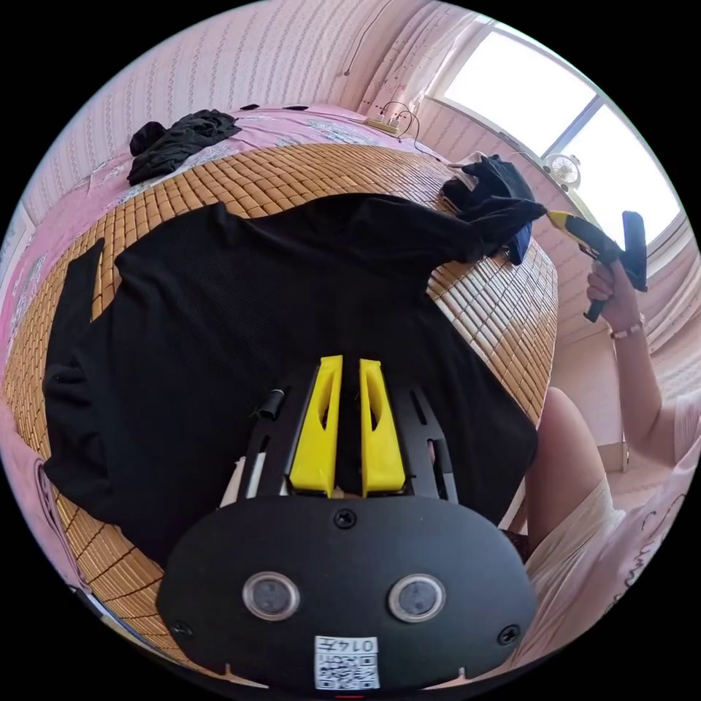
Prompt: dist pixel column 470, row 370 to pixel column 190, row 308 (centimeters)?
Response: Roughly 36.1 cm.

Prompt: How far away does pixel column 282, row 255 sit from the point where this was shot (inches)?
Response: Roughly 9.3 in.

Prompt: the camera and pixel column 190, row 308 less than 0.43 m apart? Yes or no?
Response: Yes.

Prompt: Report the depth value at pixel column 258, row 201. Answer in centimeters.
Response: Roughly 27.2 cm.

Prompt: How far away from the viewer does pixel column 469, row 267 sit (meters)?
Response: Roughly 0.366 m.

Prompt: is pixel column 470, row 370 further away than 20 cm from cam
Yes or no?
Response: Yes.

